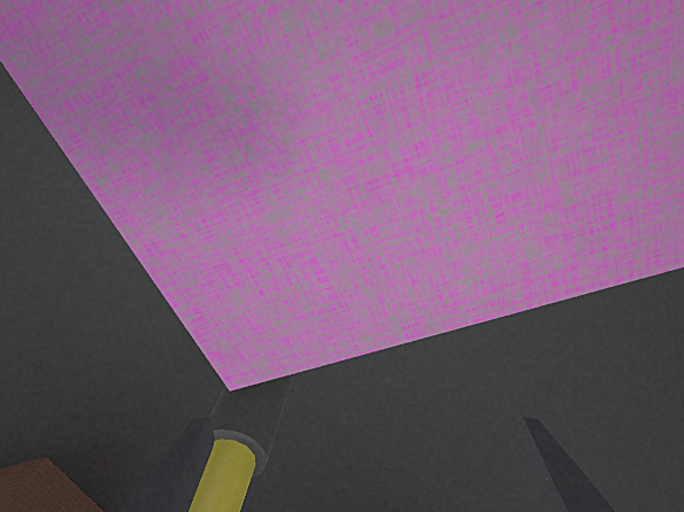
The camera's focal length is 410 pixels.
the surface at (338,187) approach depth from the fingertips - 283 mm
the surface at (619,53) relative offset (hand frame) - Right by 184 mm / up by 81 mm / forward by 270 mm
left or right from the gripper to the surface at (338,187) - Left
fingertip distance (the surface at (505,297)) - 331 mm
